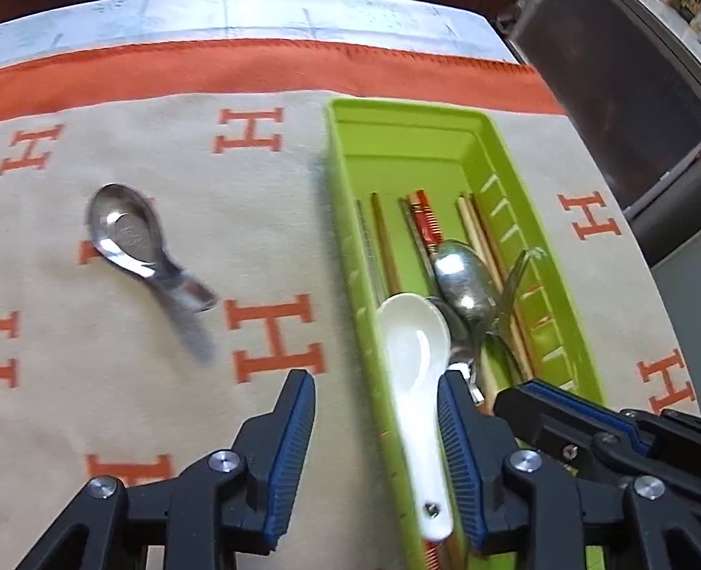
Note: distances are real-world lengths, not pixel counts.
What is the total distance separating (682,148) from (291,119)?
1.972ft

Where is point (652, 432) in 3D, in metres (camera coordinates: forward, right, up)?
(0.124, 0.114, -0.058)

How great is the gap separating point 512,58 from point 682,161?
0.345 m

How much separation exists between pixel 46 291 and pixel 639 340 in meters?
0.383

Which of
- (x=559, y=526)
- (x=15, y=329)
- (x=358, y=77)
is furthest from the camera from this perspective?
(x=358, y=77)

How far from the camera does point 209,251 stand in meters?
0.223

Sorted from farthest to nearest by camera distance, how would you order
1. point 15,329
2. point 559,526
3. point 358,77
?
point 358,77, point 15,329, point 559,526

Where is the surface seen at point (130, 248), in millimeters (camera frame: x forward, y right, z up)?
(208, -120, 19)

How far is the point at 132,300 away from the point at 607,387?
289 mm

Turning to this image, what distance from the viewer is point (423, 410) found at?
0.619ft

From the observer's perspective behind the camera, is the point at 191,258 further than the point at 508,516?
Yes

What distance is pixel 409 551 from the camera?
15.7 centimetres

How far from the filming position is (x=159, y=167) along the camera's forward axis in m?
0.241

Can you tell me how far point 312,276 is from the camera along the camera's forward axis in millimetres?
229

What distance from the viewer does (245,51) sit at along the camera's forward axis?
305 millimetres

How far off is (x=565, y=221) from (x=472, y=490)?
0.275m

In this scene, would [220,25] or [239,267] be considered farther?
[220,25]

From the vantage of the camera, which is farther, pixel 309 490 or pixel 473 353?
pixel 473 353

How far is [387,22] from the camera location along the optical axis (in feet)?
1.260

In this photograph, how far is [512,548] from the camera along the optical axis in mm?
64

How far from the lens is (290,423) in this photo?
0.312ft

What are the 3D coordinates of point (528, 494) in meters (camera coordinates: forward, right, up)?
(0.069, 0.033, -0.041)

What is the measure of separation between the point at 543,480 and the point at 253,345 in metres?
0.161
